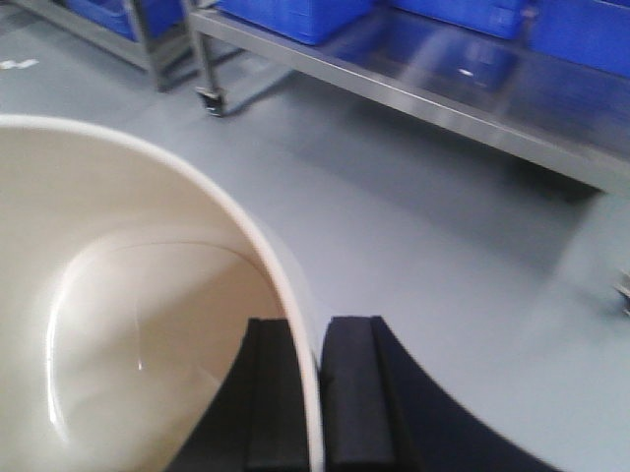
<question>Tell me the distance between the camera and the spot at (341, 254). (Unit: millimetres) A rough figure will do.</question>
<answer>1342 millimetres</answer>
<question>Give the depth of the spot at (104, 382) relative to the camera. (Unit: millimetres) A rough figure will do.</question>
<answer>185 millimetres</answer>
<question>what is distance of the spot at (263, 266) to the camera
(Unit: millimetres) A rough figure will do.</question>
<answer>184 millimetres</answer>
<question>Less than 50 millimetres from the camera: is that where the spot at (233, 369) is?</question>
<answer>No</answer>
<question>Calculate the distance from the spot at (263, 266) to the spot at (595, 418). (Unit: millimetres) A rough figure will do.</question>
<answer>1071 millimetres</answer>
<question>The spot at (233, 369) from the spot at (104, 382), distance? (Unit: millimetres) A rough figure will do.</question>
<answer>110 millimetres</answer>
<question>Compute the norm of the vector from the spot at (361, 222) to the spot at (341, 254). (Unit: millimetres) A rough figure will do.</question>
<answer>136 millimetres</answer>
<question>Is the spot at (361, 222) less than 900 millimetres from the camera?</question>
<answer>No</answer>
